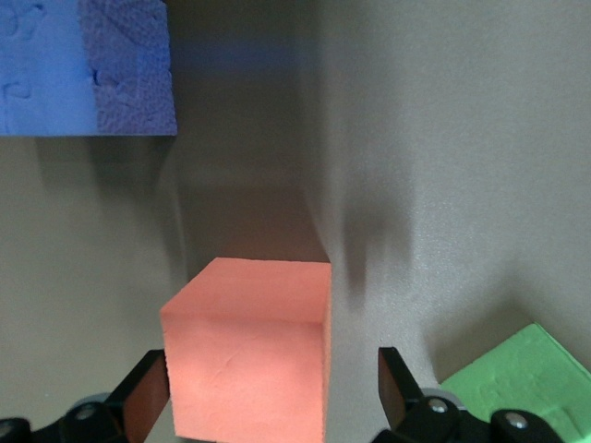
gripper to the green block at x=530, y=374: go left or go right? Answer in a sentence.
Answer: Relative to the end effector, the green block at x=530, y=374 falls on the right.
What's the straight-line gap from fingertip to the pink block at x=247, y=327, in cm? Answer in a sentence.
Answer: The gap between the jaw tips and the pink block at x=247, y=327 is about 4.4 cm.
